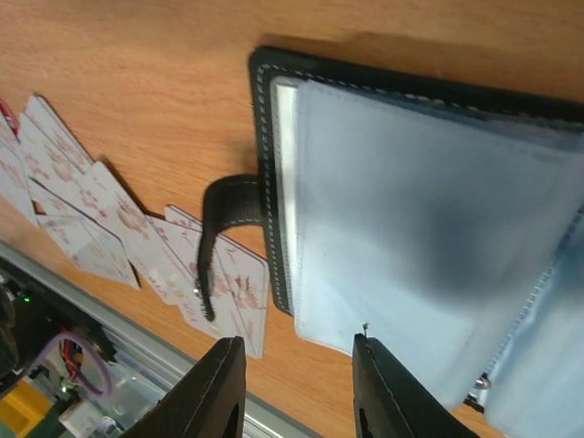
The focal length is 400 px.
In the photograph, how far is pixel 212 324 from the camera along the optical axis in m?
0.22

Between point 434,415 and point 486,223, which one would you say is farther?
point 486,223

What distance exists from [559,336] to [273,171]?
0.08 m

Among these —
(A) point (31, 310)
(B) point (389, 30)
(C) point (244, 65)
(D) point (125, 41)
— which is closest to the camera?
(B) point (389, 30)

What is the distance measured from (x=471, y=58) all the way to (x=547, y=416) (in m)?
0.10

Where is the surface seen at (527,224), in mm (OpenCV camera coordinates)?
(46, 1, 76)

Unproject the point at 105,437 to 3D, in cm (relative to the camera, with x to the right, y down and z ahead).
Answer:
(-37.4, 43.8, 79.1)

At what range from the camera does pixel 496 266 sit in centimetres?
8.5

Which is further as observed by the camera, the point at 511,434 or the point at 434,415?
the point at 511,434

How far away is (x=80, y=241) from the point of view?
265mm

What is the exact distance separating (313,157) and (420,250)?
0.03 meters

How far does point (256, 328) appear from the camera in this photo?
194mm

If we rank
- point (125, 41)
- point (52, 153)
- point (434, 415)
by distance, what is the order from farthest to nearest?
point (52, 153), point (125, 41), point (434, 415)

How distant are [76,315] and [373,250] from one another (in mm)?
375

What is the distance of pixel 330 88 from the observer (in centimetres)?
8.5

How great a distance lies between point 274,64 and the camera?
0.312ft

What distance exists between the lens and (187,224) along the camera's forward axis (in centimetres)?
17.2

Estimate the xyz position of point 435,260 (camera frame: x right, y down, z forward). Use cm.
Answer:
(3.4, 1.0, 9.4)

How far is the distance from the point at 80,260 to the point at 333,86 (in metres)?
0.27

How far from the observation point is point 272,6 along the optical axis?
9.1 centimetres

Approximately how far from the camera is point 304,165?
102 mm

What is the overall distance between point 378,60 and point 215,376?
72 mm

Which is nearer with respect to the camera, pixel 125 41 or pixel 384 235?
pixel 384 235
